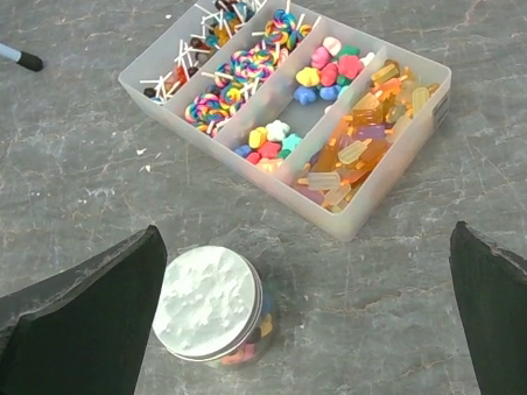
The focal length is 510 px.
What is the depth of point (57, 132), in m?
0.571
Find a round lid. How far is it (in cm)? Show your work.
Position in the image: (205, 307)
Opposite edges: (194, 355), (219, 248)
Span in the image = sqrt((219 - 194)^2 + (355 - 248)^2) = 110 px
Actual span: about 7.8 cm
Depth = focal length * actual span / span in the image = 510 * 7.8 / 110 = 36.2 cm
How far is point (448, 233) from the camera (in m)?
0.424
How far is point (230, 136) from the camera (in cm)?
47.0
